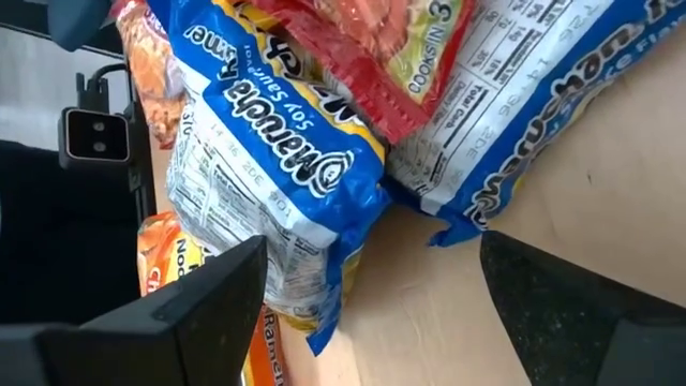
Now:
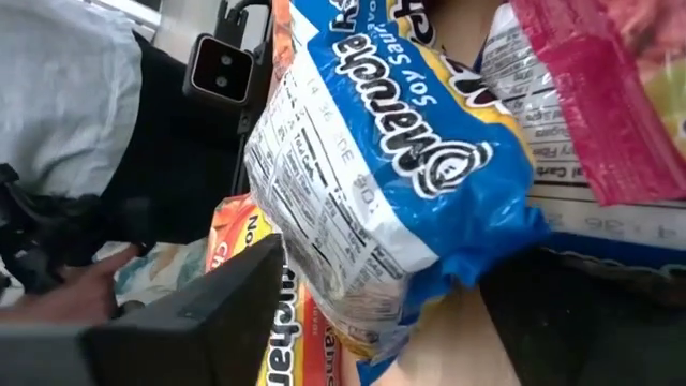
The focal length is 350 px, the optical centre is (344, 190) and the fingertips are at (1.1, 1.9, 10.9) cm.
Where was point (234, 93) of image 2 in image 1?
[115, 155]
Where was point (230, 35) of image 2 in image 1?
[96, 103]
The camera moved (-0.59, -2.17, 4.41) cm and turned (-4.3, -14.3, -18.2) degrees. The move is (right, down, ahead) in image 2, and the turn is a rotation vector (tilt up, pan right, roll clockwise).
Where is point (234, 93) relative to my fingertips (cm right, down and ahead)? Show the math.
In image 1: (115, 155)
Lens distortion: small, but the point shifts too little to triangulate reliably
Depth by eye ≈ 27.8 cm
Right of the camera = (x - centre x) * depth / focal length = (234 - 344) * 27.8 / 350 = -8.7 cm
Down from the camera = (y - centre y) * depth / focal length = (93 - 190) * 27.8 / 350 = -7.7 cm
Offset = (right, down, depth) - fingertips = (-8.7, -7.7, 27.8) - (1.1, 1.9, 10.9) = (-9.8, -9.6, 16.9) cm
Is that point where the fingertips would close? no
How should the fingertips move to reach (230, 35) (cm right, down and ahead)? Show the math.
In image 1: (96, 103)
Lens distortion: small, but the point shifts too little to triangulate reliably
Depth by eye ≈ 28.2 cm
Right of the camera = (x - centre x) * depth / focal length = (230 - 344) * 28.2 / 350 = -9.2 cm
Down from the camera = (y - centre y) * depth / focal length = (35 - 190) * 28.2 / 350 = -12.5 cm
Offset = (right, down, depth) - fingertips = (-9.2, -12.5, 28.2) - (1.1, 1.9, 10.9) = (-10.3, -14.4, 17.3) cm
Is that point where the fingertips would close? no
